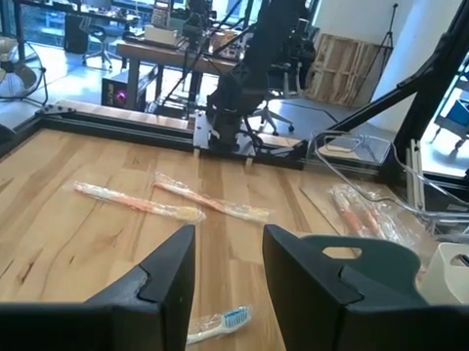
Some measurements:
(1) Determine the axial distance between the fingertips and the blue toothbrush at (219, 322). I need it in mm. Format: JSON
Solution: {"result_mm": 143}
